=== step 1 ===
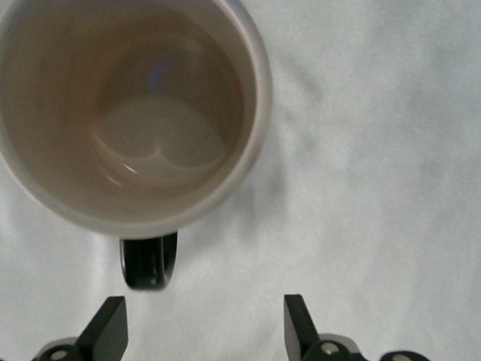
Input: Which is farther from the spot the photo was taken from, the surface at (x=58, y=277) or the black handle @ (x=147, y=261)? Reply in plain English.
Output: Probably the surface at (x=58, y=277).
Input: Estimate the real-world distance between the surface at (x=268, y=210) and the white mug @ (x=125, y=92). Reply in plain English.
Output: I get 10.0 centimeters.
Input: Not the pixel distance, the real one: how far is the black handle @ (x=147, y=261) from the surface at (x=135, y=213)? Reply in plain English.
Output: Roughly 2.2 centimeters.
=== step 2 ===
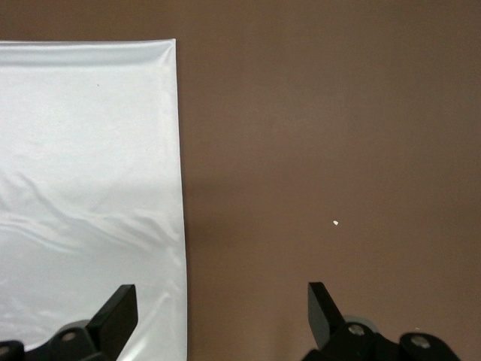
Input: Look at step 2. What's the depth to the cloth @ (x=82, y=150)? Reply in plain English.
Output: Estimated at 54.8 centimeters.
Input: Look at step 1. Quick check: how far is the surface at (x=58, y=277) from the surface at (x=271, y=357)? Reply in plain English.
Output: Somewhere around 12.9 centimeters.
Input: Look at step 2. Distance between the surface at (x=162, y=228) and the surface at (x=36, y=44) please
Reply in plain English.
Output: About 40.6 centimeters.
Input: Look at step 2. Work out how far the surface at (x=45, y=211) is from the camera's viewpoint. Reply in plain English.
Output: Its depth is about 56.0 centimeters.
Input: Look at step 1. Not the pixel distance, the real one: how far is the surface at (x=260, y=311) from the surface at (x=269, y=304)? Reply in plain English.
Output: Best guess: 0.7 centimeters.
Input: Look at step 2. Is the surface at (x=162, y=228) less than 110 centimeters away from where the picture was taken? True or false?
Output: True.
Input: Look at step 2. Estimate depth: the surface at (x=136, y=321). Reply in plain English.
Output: Close to 15.1 centimeters.
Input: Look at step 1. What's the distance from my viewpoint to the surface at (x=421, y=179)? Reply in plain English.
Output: It's about 21.2 centimeters away.
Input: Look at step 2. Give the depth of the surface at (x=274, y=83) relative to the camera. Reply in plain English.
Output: Maybe 53.9 centimeters.
